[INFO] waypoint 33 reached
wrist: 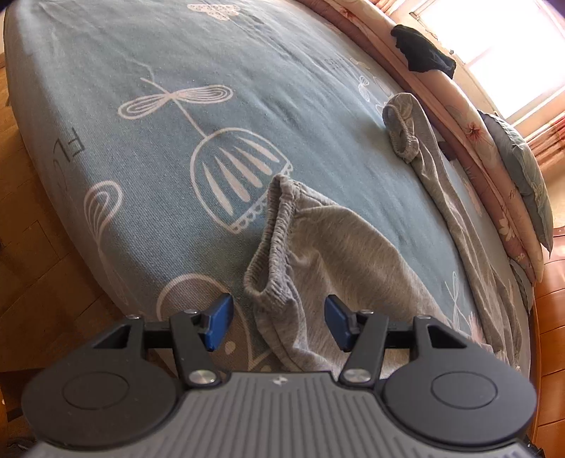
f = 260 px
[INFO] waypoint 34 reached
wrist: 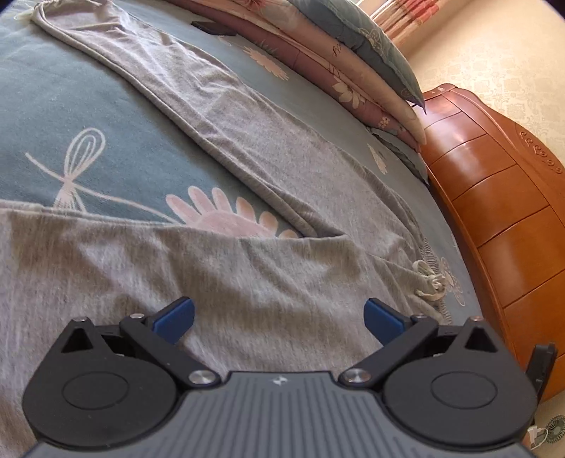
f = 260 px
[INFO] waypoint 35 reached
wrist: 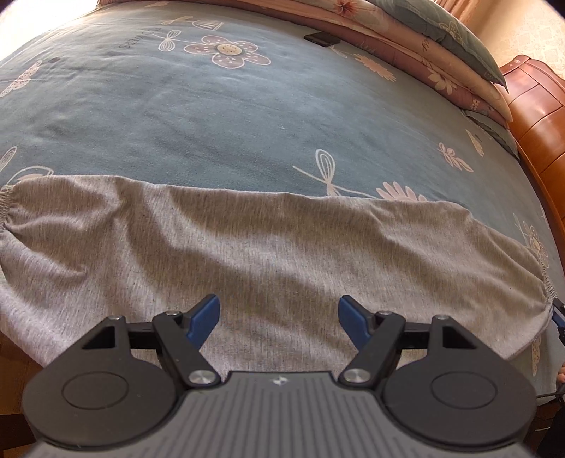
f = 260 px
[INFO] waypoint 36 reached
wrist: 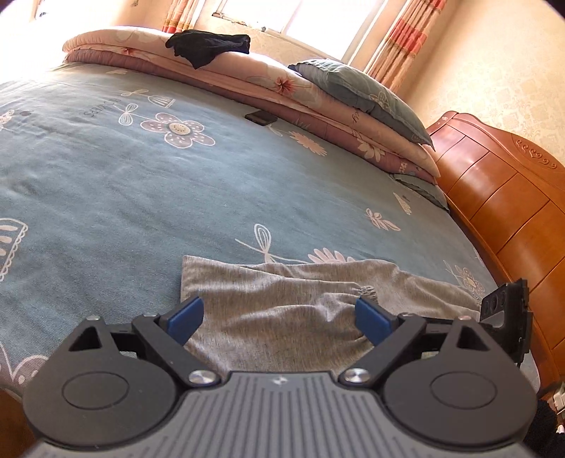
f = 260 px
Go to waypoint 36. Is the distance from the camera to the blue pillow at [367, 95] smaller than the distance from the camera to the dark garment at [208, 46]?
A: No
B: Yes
A: No
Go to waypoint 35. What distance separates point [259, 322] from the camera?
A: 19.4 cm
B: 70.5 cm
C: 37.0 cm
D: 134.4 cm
A: 19.4 cm
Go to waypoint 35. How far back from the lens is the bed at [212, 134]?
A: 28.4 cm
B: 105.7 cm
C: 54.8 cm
A: 28.4 cm
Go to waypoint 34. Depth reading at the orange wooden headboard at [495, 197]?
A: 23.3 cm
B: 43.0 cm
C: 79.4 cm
C: 79.4 cm
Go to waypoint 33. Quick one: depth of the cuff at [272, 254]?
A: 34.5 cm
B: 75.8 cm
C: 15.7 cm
C: 15.7 cm
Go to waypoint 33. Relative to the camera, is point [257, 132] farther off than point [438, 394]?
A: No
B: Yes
B: Yes
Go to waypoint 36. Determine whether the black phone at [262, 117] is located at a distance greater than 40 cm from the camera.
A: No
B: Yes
B: Yes
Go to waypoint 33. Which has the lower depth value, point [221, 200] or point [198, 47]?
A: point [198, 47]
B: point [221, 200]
B: point [221, 200]
